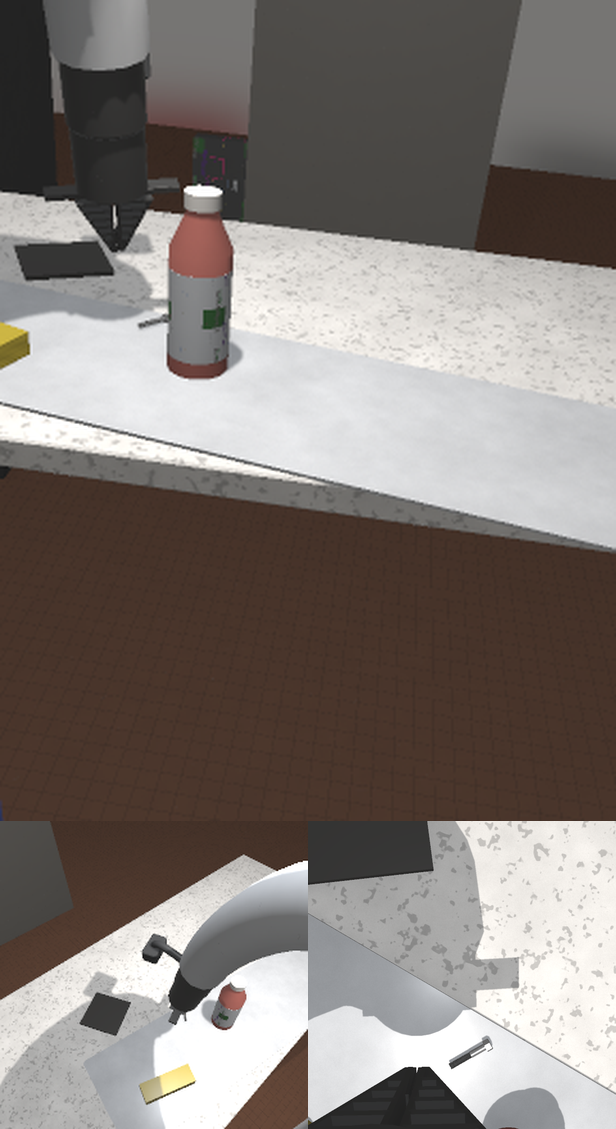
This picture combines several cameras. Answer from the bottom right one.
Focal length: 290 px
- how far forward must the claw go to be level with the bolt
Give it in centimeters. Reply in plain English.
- Close to 6.5 cm.
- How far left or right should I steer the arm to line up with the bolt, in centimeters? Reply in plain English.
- 2.8 cm to the right or so.
